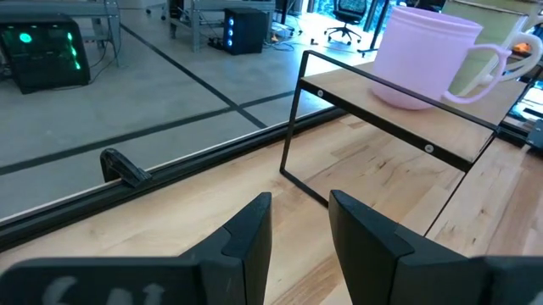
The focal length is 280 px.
<question>the handle at x=502, y=53 less than 600 millimeters from the end effector fingertips
True or false?</question>
<answer>true</answer>
